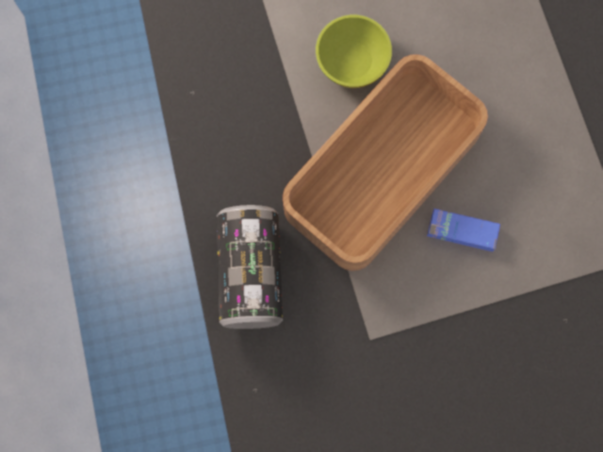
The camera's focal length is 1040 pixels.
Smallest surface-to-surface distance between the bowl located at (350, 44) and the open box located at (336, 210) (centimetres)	0.8 cm
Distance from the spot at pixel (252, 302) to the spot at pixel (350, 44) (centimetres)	32.7 cm
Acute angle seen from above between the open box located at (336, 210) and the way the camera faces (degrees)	44°
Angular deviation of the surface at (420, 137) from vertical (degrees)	90°
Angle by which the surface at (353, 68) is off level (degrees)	0°
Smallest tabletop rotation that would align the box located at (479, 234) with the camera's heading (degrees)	74°
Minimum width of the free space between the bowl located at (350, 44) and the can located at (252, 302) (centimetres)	15.9 cm
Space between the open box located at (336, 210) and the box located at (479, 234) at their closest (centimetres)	1.4 cm
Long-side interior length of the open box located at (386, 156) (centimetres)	21.7 cm
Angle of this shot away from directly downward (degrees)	12°
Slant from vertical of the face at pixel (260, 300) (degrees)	69°
